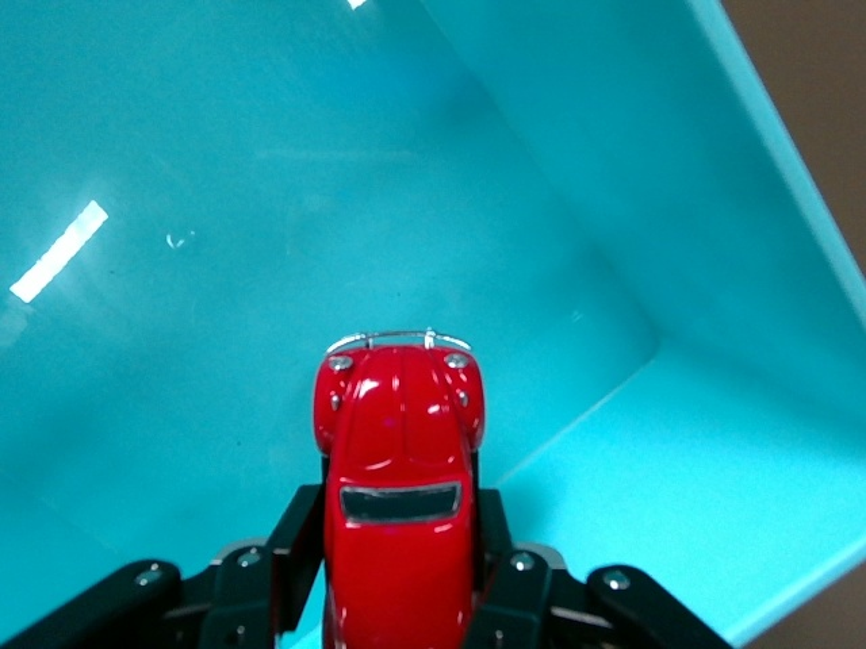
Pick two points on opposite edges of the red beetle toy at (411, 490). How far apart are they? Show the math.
True span ~ 3.8 cm
Endpoints: (326, 490), (476, 490)
Span in the image = 476 - 326 = 150 px
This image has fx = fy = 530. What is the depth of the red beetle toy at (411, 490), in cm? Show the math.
Distance from the camera = focal length * true span / span in the image = 530 * 3.8 / 150 = 13.4 cm
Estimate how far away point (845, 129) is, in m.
0.199
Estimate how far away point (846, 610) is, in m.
0.275
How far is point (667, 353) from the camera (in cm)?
20.8
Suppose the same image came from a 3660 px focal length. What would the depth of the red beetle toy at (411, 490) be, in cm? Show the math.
Distance from the camera = focal length * true span / span in the image = 3660 * 3.8 / 150 = 92.7 cm
